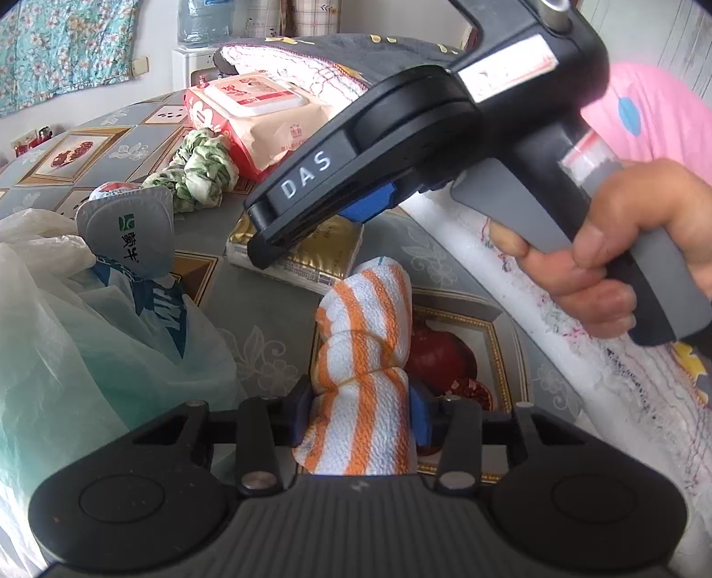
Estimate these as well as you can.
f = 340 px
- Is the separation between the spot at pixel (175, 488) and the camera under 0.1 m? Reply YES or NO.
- YES
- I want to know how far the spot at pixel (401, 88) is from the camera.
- ~0.084 m
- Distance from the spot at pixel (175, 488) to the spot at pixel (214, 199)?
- ~0.229 m
